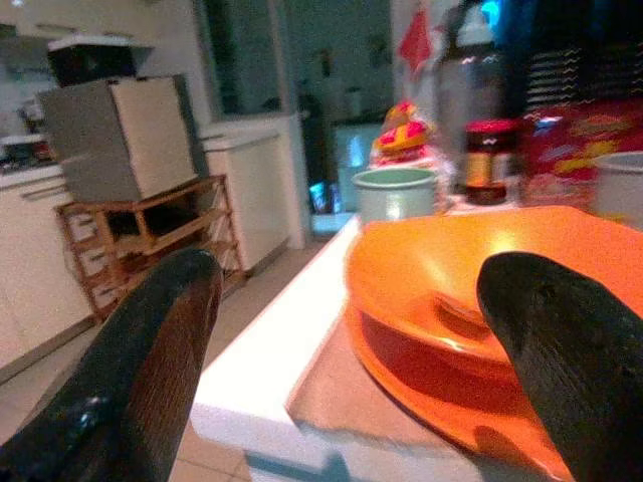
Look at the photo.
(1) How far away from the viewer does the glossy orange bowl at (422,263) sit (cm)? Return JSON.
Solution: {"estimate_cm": 29.2}
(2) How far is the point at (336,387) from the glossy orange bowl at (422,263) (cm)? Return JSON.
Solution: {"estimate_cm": 11.0}
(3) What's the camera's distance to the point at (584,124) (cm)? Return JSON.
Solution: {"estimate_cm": 42.4}
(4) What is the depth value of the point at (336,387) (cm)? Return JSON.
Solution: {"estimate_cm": 23.4}
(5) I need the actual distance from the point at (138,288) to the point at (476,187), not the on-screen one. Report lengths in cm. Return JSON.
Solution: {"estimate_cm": 52.1}
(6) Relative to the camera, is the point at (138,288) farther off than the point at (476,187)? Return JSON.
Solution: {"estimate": false}
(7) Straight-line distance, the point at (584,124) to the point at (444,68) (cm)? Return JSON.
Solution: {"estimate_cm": 20.7}
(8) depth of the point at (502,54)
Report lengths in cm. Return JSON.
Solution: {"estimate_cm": 56.2}
